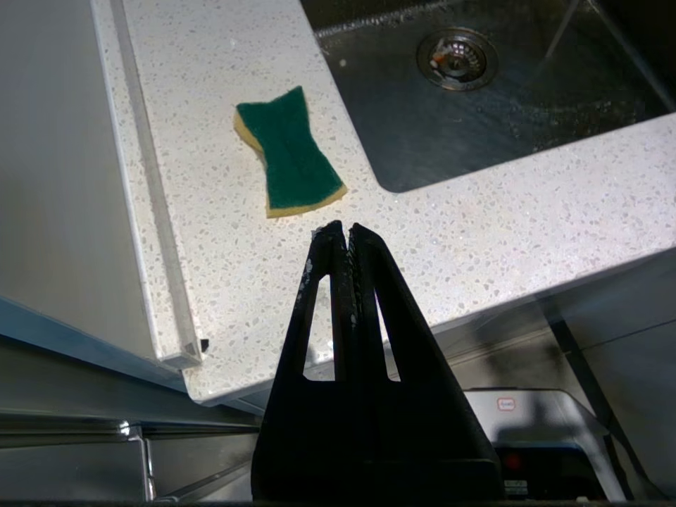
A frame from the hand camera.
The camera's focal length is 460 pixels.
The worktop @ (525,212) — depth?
approx. 33.7 cm
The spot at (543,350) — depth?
approx. 110.2 cm
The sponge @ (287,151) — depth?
approx. 34.3 cm
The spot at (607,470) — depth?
approx. 83.4 cm
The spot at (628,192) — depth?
approx. 34.5 cm
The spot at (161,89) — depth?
approx. 37.6 cm
